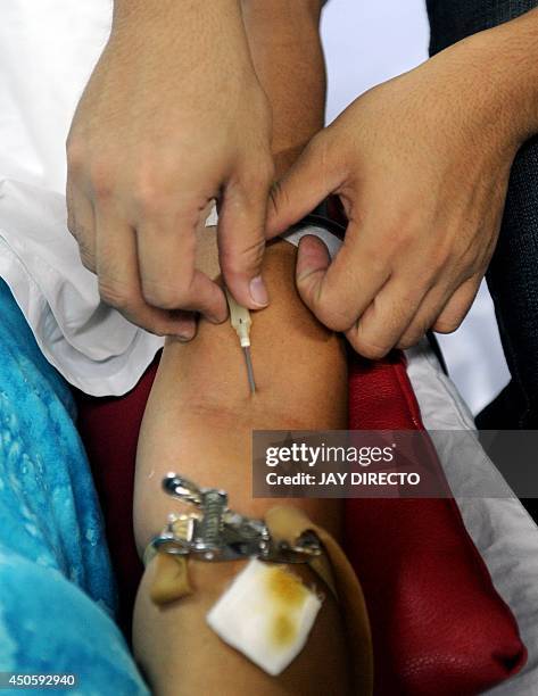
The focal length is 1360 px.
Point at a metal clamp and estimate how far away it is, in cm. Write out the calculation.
Location: (223, 530)
Edges: (168, 515), (317, 555)
Size in pixels = √((317 - 168)² + (555 - 515)²) = 154 px
Physical size ≈ 6.5 cm
Depth = focal length × physical size / size in pixels = 1360 × 6.5 / 154 = 57.4 cm
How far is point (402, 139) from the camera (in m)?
0.65
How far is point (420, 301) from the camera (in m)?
0.67
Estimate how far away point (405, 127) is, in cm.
65.6
